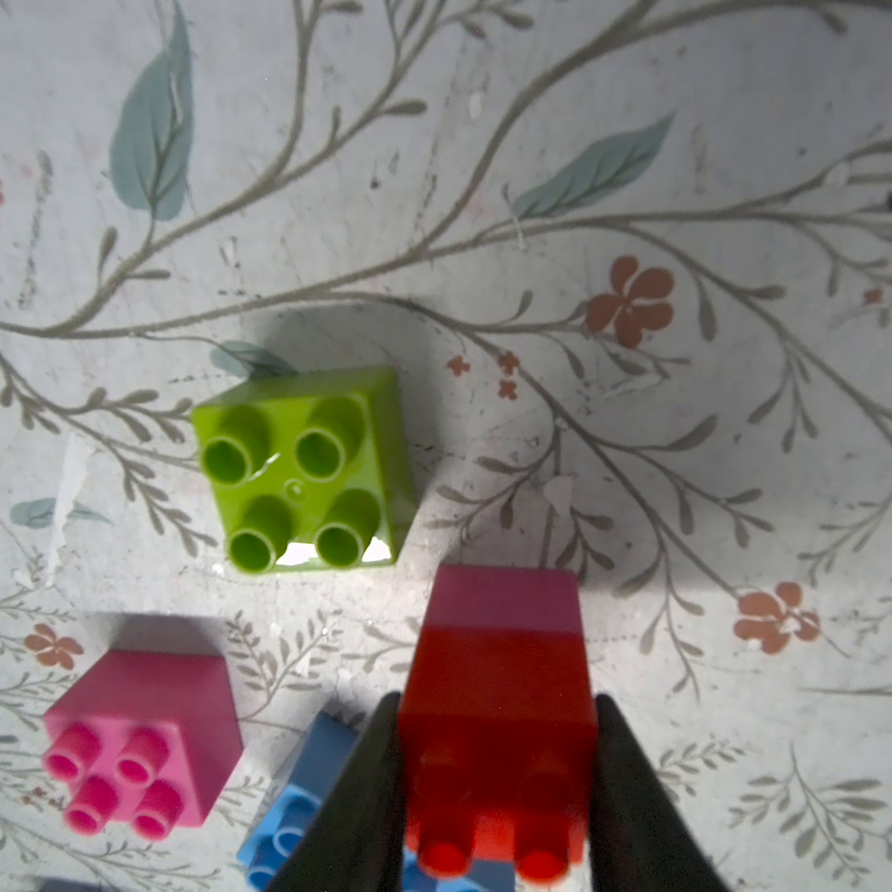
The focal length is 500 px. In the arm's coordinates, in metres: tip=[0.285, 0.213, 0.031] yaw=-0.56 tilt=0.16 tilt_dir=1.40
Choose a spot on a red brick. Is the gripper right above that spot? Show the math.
Red brick: pixel (497, 735)
Where the gripper would land: (507, 721)
Offset right in the image: about 0.000 m
Offset up in the image: about 0.012 m, ignoring height (the point only appears below the landing spot because of the viewpoint)
Image right, in the arm's axes = (cos(yaw), sin(yaw)) = (cos(-0.56), sin(-0.56)) = (0.847, -0.531)
Image up, in the arm's axes = (-sin(yaw), cos(yaw)) = (0.531, 0.847)
Move = offset right * image right + offset up * image up = 0.000 * (0.847, -0.531) + 0.012 * (0.531, 0.847) = (0.006, 0.010) m
New position = tip + move = (0.285, 0.213) + (0.006, 0.010) = (0.291, 0.223) m
Length of the move = sqrt(0.006^2 + 0.010^2) = 0.012 m
Lined up (within 0.02 m)? 0.012 < 0.02, so yes
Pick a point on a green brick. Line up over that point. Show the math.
Green brick: pixel (302, 473)
Where the gripper would land: (507, 721)
Offset right in the image: about -0.034 m
Offset up in the image: about 0.046 m
Image right, in the arm's axes = (cos(yaw), sin(yaw)) = (cos(-0.56), sin(-0.56)) = (0.847, -0.531)
Image up, in the arm's axes = (-sin(yaw), cos(yaw)) = (0.531, 0.847)
Move = offset right * image right + offset up * image up = -0.034 * (0.847, -0.531) + 0.046 * (0.531, 0.847) = (-0.004, 0.057) m
New position = tip + move = (0.285, 0.213) + (-0.004, 0.057) = (0.281, 0.270) m
Length of the move = sqrt((-0.004)^2 + 0.057^2) = 0.057 m
Already lined up (within 0.02 m)? 0.057 >= 0.02, so no
